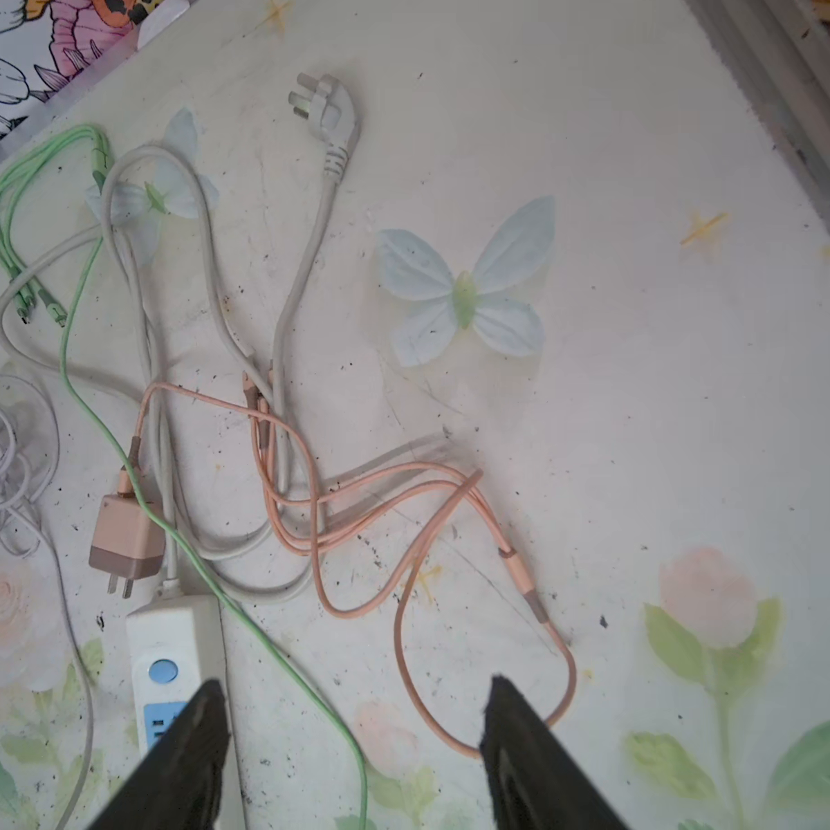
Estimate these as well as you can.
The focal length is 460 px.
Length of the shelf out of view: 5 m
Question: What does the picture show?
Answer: It shows a jumble of cables, a charger and a power strip on a floral-patterned surface, with a gripper at the bottom.

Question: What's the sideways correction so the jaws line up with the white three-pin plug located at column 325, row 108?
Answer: left 0.014 meters

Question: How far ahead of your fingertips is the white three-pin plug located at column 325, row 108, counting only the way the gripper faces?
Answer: 0.276 meters

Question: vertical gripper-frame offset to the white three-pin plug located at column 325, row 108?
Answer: up 0.129 meters

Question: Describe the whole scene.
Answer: Several tangled cables lie on a pale surface printed with flowers and butterflies. There are white, green and orange-pink cables, along with a pink charger and a white power strip. Two dark gripper fingers reach in from the bottom edge.

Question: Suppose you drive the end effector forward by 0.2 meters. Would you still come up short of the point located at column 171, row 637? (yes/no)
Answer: no

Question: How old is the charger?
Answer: I can't tell its age from the photo.

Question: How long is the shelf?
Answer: 5 m

